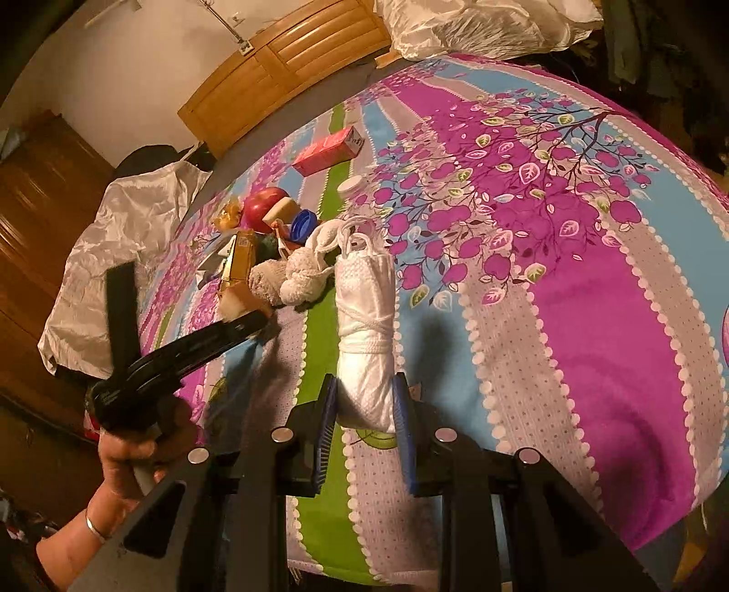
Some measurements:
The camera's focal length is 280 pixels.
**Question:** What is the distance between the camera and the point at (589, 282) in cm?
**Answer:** 12.9 cm from the camera.

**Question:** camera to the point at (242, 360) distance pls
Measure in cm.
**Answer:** It's 27.7 cm away.

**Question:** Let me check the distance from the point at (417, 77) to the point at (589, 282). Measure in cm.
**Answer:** They're about 70.6 cm apart.

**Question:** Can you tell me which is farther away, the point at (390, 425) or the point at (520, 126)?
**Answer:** Farther: the point at (520, 126)

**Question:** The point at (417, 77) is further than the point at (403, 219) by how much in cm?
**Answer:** That's about 27.7 cm.

